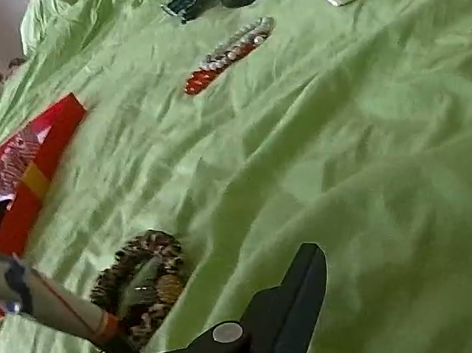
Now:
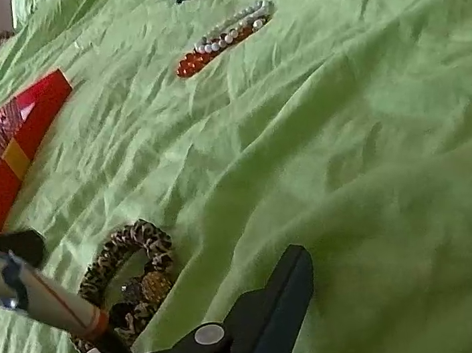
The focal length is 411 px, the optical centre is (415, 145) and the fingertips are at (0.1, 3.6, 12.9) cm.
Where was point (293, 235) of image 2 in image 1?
[290, 234]
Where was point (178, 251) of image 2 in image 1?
[189, 255]
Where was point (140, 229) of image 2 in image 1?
[150, 238]
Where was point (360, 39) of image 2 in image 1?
[352, 49]
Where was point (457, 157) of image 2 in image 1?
[440, 153]
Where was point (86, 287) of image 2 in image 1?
[96, 292]
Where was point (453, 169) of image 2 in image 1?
[435, 164]
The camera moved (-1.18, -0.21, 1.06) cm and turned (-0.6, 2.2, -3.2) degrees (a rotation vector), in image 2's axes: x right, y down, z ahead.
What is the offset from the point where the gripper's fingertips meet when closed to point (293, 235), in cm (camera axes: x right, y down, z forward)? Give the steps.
Match in image 1: (290, 234)
Lens distortion: small
With the camera's turn undone = (290, 234) rotated by (0.6, -2.2, 3.2) degrees = (268, 223)
Shift in x = 268 - 293 = -25 px
Pixels from centre = 268 - 415 = -147 px
Depth = (focal length · move right - pixels from centre · move ahead) / shift = (411 · (-1.18) - (-147) · 1.06) / (-25) = (-484.98 - (-155.82)) / (-25) = -329.16 / (-25) = 13.2 cm
Right of the camera ≈ -4.1 cm
Down from the camera ≈ 3.0 cm
From the fingertips = (right, down, depth) - fingertips = (-4.1, 3.0, 13.2) - (0.1, 3.6, 12.9) = (-4.2, -0.6, 0.3) cm
Between the fingers? maybe
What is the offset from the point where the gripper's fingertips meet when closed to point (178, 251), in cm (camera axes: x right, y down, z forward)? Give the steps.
Match in image 1: (189, 255)
Lens distortion: significant, but it mostly cancels in the depth
With the camera's turn undone = (189, 255) rotated by (0.6, -2.2, 3.2) degrees = (163, 239)
Shift in x = 163 - 178 = -15 px
Pixels from centre = 163 - 415 = -252 px
Depth = (focal length · move right - pixels from centre · move ahead) / shift = (411 · (-1.18) - (-252) · 1.06) / (-15) = (-484.98 - (-267.12)) / (-15) = -217.86 / (-15) = 14.5 cm
Right of the camera ≈ -9.8 cm
Down from the camera ≈ 4.4 cm
From the fingertips = (right, down, depth) - fingertips = (-9.8, 4.4, 14.5) - (0.1, 3.6, 12.9) = (-9.9, 0.8, 1.6) cm
Between the fingers? no
